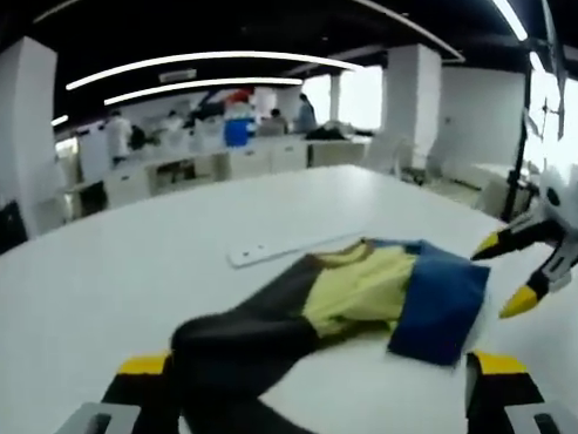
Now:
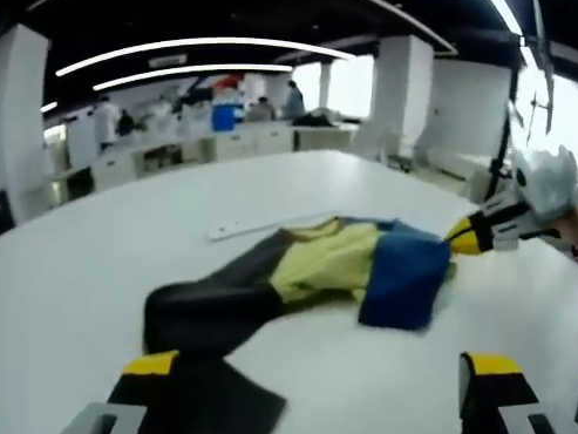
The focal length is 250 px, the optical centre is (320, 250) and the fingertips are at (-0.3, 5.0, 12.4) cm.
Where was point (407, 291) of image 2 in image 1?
[443, 322]
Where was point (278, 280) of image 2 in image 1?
[312, 313]
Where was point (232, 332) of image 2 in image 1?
[266, 370]
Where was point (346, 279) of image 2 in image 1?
[382, 310]
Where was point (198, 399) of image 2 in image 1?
out of view
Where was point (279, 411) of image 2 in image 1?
out of view
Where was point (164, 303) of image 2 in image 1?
[192, 338]
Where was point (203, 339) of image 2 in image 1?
[236, 378]
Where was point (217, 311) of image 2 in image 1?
[249, 348]
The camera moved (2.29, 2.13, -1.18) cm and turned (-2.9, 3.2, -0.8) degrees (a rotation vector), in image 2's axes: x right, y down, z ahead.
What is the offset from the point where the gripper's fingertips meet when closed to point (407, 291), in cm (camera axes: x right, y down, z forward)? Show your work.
In image 1: (443, 322)
Lens distortion: too large to triangulate
Depth ≈ 26.1 cm
Right of the camera ≈ 9.6 cm
Down from the camera ≈ 4.5 cm
From the fingertips = (right, down, depth) − fingertips = (9.6, 4.5, 26.1) − (-0.3, 5.0, 12.4) = (9.9, -0.5, 13.7) cm
Is that point where the fingertips would close? no
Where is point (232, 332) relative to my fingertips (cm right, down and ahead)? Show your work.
In image 1: (266, 370)
Lens distortion: too large to triangulate
Depth ≈ 23.5 cm
Right of the camera ≈ -9.0 cm
Down from the camera ≈ 8.4 cm
From the fingertips = (right, down, depth) − fingertips = (-9.0, 8.4, 23.5) − (-0.3, 5.0, 12.4) = (-8.7, 3.4, 11.1) cm
Is that point where the fingertips would close? no
